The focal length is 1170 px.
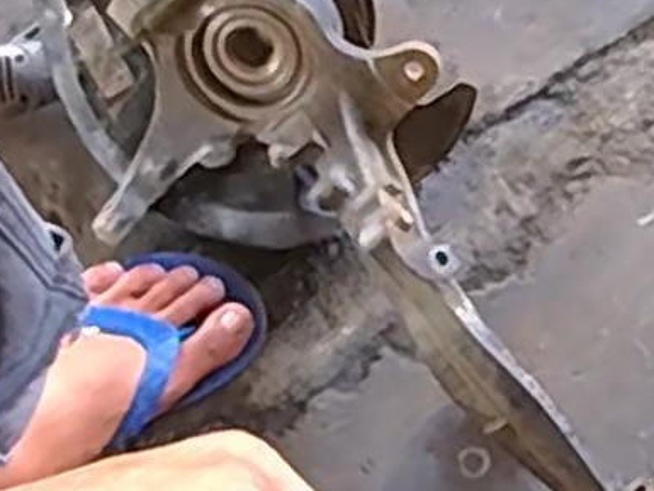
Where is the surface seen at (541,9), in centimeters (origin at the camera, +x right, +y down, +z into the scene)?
(15.1, -16.6, 81.2)

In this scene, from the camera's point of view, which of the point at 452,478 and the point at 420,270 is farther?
the point at 452,478

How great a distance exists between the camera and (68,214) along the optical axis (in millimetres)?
790

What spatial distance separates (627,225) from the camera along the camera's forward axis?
0.777 meters

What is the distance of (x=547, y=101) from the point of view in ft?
2.631

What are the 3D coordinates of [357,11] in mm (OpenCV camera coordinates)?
(19, -146, 721)

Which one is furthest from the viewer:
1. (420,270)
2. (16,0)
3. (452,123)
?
(16,0)

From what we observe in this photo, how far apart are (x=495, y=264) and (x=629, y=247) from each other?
0.089 meters

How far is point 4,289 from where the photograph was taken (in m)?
0.487

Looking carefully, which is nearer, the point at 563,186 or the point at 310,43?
the point at 310,43

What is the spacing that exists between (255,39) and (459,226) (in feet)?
0.612

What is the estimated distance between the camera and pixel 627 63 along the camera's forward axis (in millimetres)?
808

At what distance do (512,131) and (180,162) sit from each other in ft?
0.756

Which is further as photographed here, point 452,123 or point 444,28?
point 444,28

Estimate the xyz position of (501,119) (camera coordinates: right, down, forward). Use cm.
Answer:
(12.1, -8.7, 80.0)

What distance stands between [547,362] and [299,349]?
0.160 meters

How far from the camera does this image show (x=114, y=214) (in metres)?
0.729

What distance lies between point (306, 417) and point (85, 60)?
268 mm

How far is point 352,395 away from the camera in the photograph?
30.03 inches

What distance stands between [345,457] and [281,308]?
0.345ft

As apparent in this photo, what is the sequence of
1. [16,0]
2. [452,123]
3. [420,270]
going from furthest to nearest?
[16,0] > [452,123] > [420,270]

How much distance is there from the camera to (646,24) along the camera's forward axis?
814mm

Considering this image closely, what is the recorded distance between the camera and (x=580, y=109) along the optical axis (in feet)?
2.629
